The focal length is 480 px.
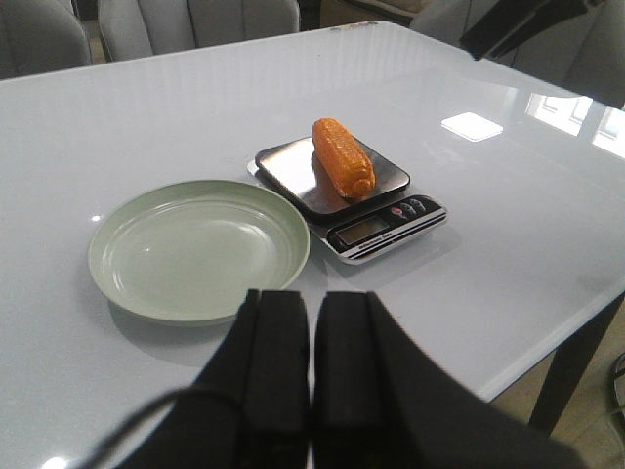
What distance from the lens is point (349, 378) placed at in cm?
8.5

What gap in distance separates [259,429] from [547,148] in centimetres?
71.1

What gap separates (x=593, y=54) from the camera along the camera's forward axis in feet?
3.382

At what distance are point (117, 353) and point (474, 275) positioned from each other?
327mm

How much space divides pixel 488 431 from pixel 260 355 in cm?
4.1

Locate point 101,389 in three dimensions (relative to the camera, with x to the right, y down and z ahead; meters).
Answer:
(-0.155, 0.129, 0.353)

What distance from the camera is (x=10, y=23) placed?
3.101 ft

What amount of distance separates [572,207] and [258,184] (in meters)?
0.373

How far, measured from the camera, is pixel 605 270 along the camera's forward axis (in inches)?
19.14

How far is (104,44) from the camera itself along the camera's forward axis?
101.7 centimetres

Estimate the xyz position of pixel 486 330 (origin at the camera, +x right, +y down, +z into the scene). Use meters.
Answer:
(0.150, 0.102, 0.416)

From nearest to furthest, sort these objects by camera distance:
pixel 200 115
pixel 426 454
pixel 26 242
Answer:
1. pixel 426 454
2. pixel 26 242
3. pixel 200 115

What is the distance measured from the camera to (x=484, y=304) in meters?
0.439

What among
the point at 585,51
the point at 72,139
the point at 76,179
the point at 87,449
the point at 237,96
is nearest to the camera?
the point at 87,449

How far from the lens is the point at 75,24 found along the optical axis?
3.149 feet

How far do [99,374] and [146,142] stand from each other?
14.11 inches

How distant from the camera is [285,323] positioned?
0.319 ft

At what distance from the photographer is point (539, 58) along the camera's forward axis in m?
1.117

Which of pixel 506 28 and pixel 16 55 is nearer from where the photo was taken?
pixel 506 28

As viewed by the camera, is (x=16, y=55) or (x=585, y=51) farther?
(x=585, y=51)

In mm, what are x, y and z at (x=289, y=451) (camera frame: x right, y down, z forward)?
(-4, 37, 74)

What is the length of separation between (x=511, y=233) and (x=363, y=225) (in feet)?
0.562

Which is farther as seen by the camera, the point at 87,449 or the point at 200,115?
the point at 200,115
